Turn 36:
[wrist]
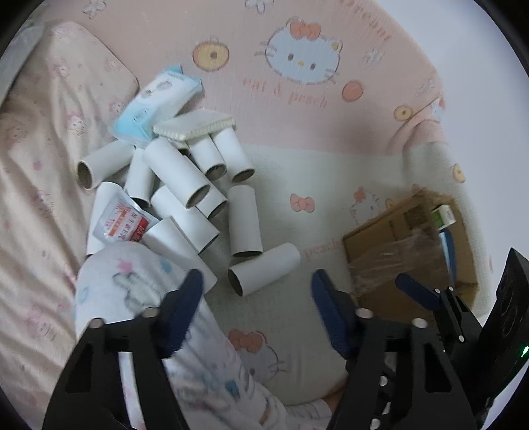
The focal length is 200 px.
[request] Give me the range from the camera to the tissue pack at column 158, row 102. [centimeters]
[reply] That's 23.3 cm.
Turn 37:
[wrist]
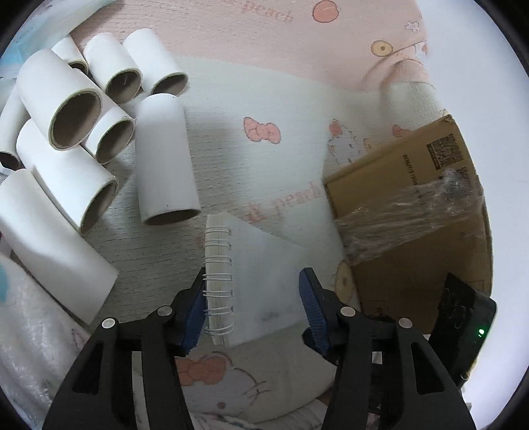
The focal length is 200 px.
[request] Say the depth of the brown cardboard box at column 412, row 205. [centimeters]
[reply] It's roughly 16.3 cm from the lens.
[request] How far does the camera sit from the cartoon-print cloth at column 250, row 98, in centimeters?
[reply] It's roughly 23.3 cm from the lens.
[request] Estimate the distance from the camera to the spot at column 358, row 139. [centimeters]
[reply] The spot at column 358, row 139 sits about 37.6 cm away.
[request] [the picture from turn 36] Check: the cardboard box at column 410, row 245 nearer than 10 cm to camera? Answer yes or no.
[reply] No.
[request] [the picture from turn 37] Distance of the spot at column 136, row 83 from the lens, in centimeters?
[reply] Somewhere near 13.3 cm.
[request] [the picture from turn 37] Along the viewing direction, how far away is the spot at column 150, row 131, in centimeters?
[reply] The spot at column 150, row 131 sits about 12.4 cm away.
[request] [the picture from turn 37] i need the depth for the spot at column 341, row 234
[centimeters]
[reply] 24.6 cm, roughly.
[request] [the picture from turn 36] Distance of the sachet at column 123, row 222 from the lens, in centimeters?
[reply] 20.5 cm.
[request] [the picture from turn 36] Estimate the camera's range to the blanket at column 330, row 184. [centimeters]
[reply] Close to 42.6 cm.
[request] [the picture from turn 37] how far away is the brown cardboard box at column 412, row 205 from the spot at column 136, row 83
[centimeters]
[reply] That's roughly 29.8 cm.
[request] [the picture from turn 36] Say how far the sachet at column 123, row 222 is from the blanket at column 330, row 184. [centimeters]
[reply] 39.6 cm or so.
